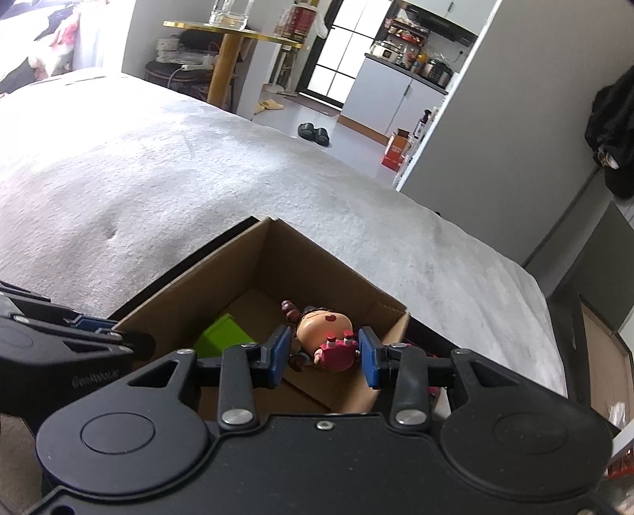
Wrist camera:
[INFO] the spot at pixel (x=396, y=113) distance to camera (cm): 246.2
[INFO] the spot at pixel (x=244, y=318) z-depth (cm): 28.4
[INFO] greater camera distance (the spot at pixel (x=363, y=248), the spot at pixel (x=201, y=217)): spot at pixel (x=363, y=248)
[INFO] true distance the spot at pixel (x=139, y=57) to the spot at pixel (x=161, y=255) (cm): 159.7
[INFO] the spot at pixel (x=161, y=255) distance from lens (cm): 31.3
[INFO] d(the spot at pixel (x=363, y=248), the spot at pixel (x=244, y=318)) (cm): 26.4
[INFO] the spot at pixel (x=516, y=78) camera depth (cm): 105.7
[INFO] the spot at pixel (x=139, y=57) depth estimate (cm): 109.3
